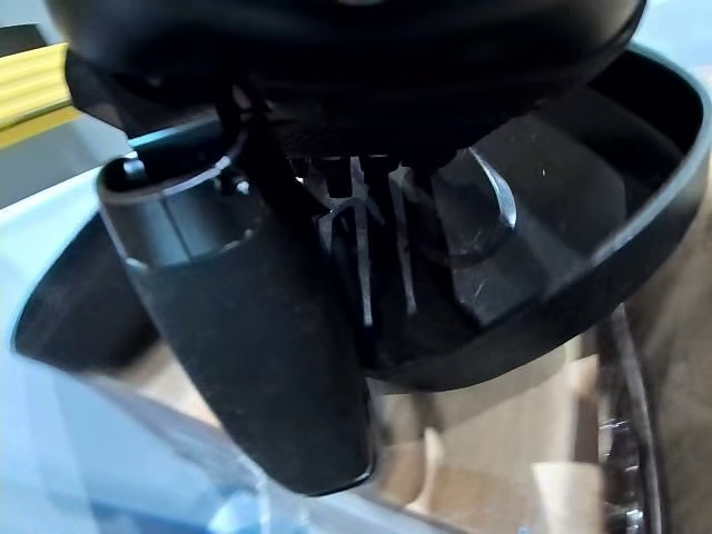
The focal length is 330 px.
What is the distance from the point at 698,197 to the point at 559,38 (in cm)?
7.3

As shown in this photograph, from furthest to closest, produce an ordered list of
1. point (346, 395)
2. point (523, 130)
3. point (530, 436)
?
point (523, 130)
point (530, 436)
point (346, 395)

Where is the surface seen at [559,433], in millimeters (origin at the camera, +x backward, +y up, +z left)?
(-105, -49, -64)

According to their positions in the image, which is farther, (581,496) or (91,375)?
(91,375)

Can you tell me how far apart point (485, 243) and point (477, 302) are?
0.032m

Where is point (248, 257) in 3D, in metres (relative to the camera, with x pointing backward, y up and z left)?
(-0.055, 0.003, 0.017)

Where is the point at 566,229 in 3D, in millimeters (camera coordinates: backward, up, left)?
(-131, 19, -83)

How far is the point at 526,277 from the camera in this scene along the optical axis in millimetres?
122

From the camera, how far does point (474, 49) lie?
44 millimetres

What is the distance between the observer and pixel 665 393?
0.252ft

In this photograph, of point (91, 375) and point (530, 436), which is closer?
point (530, 436)

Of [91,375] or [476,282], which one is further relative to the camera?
[91,375]

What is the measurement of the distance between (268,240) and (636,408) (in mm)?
110

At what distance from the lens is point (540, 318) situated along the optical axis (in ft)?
0.285

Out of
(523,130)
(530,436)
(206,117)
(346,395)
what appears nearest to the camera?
(206,117)

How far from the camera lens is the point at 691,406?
71 mm

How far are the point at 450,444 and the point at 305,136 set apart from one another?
0.102 metres

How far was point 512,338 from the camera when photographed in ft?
0.293

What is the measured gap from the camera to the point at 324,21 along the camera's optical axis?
0.134 feet

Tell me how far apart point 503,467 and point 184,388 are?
162mm

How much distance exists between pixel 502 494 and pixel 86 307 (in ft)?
0.751

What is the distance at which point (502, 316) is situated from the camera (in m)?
0.090

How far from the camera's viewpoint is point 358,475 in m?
0.083
